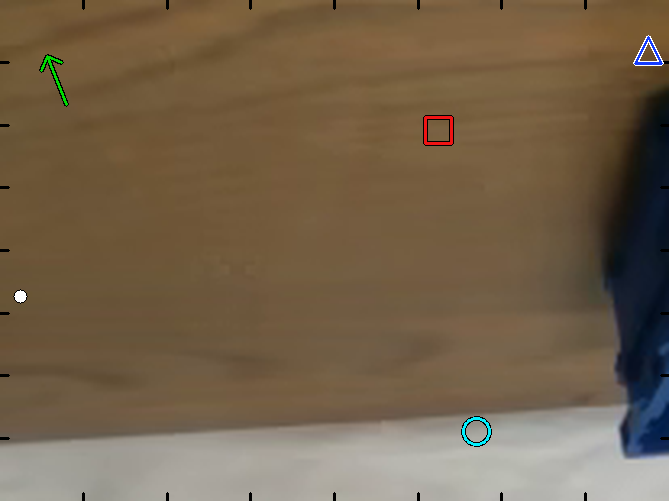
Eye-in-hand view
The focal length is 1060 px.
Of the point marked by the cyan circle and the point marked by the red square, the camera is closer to the point marked by the red square.
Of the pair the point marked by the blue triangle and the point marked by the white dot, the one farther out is the point marked by the white dot.
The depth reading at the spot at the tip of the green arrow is 35.3 cm.
